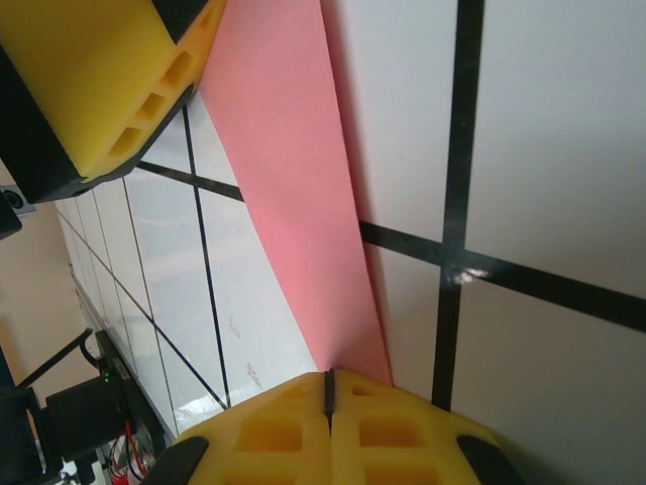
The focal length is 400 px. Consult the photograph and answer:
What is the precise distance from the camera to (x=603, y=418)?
0.166ft

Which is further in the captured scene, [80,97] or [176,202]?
[176,202]

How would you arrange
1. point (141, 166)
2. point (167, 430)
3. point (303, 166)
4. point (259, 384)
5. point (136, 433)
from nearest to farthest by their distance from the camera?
point (303, 166) → point (259, 384) → point (141, 166) → point (167, 430) → point (136, 433)

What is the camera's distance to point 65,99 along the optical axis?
0.09m

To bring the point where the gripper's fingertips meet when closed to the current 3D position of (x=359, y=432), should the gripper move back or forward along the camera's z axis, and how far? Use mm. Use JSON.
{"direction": "back", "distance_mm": 27}

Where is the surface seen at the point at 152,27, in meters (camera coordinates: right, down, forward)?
(-0.036, -0.046, 0.083)

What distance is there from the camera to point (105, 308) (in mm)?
403

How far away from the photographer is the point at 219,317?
0.15 metres

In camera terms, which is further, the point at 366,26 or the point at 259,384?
the point at 259,384

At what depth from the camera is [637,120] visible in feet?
0.13

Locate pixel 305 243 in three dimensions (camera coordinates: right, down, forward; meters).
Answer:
(-0.004, -0.001, 0.091)

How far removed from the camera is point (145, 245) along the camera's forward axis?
210mm

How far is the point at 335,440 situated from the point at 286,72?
0.07m

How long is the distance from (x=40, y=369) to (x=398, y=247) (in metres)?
0.42

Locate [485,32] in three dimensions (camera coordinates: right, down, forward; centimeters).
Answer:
(2.1, -2.7, 5.0)

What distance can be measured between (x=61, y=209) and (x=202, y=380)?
0.43 meters

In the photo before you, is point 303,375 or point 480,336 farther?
point 303,375

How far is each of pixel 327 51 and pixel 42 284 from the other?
0.67m

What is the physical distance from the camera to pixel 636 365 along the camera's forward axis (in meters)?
0.05

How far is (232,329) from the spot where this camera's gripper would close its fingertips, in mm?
61

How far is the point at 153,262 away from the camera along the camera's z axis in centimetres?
20.6

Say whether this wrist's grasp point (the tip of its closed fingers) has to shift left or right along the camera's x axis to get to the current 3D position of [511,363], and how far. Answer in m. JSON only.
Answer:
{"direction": "right", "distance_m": 0.026}

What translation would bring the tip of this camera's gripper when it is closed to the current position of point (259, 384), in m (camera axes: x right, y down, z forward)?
(-0.024, 0.013, 0.043)

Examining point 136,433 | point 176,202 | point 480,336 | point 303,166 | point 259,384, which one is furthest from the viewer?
point 136,433

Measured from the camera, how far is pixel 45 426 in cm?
34.1

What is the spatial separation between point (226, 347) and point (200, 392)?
2.52 inches

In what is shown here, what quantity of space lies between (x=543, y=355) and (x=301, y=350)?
0.07 meters
